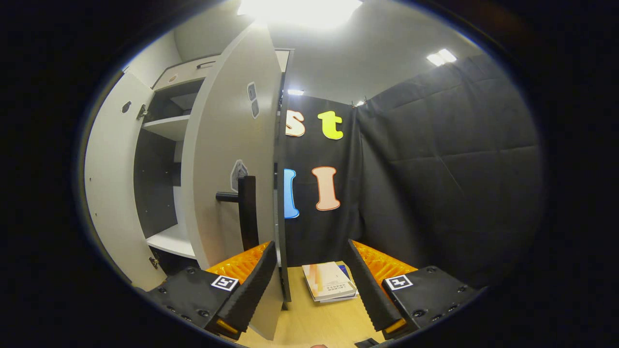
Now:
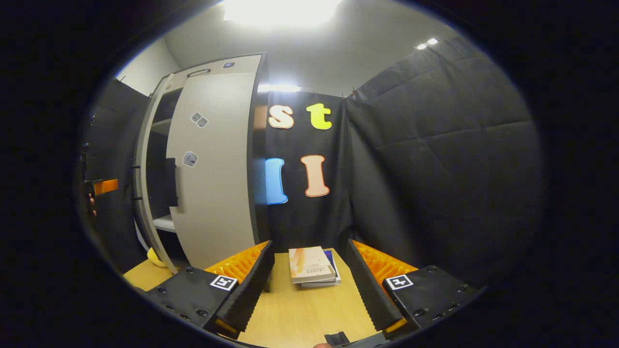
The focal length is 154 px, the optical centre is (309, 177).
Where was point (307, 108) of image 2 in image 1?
[319, 115]
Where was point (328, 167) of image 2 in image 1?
[339, 179]
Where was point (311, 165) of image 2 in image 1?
[322, 177]
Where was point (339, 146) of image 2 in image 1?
[350, 157]
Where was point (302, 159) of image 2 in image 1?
[314, 171]
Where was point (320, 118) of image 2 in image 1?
[331, 127]
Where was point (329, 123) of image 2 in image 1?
[340, 133]
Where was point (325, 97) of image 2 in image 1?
[336, 104]
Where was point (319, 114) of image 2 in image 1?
[330, 123]
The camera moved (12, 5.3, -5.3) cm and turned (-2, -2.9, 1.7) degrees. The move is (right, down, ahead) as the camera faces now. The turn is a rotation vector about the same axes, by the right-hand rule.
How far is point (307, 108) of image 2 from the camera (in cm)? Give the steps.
In image 1: (319, 115)
Lens distortion: too large to triangulate
Depth by eye ~ 107.4 cm
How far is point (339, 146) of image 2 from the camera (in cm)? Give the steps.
In image 1: (350, 157)
Lens distortion: small
Without the rotation = (350, 157) rotated by (2, 2.9, -1.7) degrees = (358, 150)
Shift in x = 358 - 339 = 19 px
Pixels from centre = 358 - 309 = 49 px
Depth = (focal length * move right - pixels from centre * move ahead) / shift = (154 * 12 - 49 * (-5.3)) / 19 = (1848 - (-259.7)) / 19 = 2107.7 / 19 = 110.9 cm
